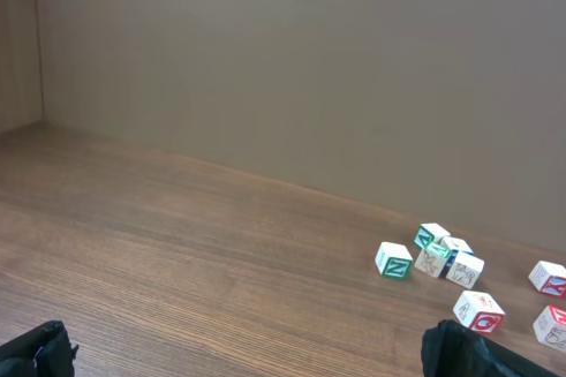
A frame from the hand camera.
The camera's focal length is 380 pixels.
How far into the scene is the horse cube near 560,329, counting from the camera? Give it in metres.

Its depth is about 0.373 m.

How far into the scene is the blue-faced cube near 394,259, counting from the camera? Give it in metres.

Its depth is about 0.433 m.

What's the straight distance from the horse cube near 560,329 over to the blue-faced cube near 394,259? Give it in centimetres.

Best guess: 16.9 cm.

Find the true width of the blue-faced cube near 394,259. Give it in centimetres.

It's about 3.8 cm across.

